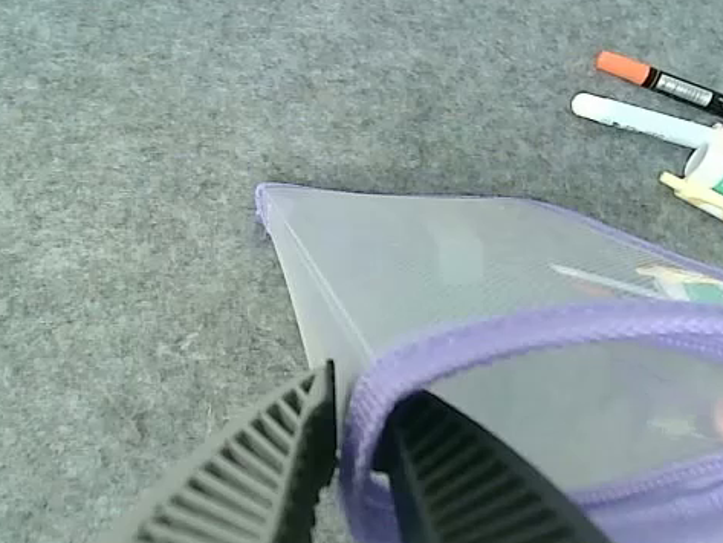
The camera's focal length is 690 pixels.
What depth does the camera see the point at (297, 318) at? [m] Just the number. 0.293
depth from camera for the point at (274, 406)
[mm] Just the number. 119
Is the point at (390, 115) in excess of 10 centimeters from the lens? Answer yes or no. Yes.
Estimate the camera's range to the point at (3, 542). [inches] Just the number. 10.4
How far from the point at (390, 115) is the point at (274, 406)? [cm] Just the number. 23.3
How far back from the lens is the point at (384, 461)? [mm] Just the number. 120
